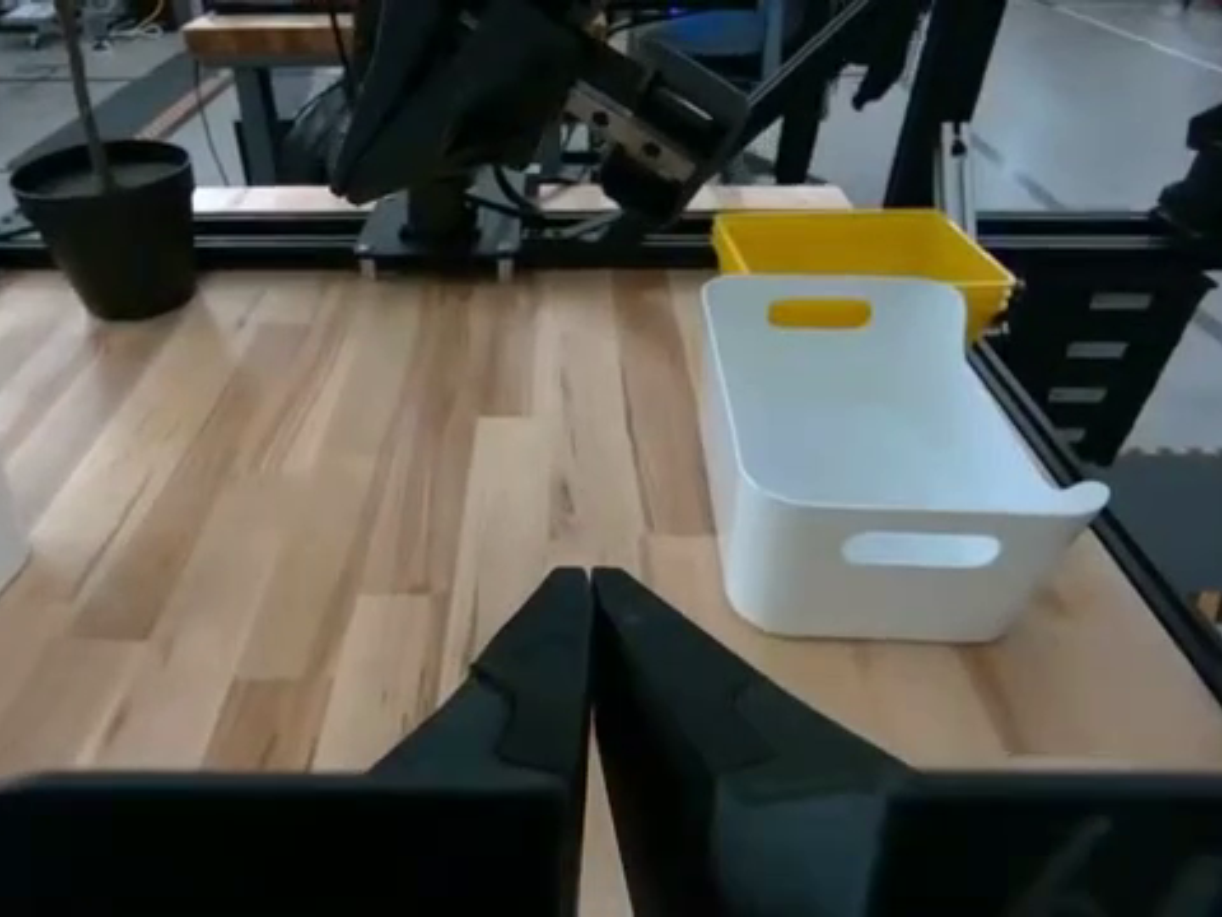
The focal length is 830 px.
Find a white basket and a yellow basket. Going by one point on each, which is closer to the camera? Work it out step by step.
White basket: at (902, 526), depth ~ 31.6 cm
Yellow basket: at (884, 243), depth ~ 57.5 cm
Comparison: 31.6 < 57.5
Answer: white basket
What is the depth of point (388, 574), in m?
0.409
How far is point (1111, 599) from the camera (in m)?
0.388
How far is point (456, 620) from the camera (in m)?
0.386
